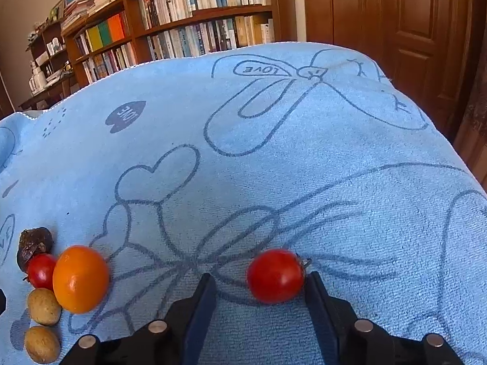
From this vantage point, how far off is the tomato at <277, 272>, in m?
0.11 m
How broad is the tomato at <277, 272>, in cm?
3 cm
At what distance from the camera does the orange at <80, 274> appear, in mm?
106 mm
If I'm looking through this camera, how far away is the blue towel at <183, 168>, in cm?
19 cm
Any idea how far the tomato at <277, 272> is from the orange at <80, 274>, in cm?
11 cm
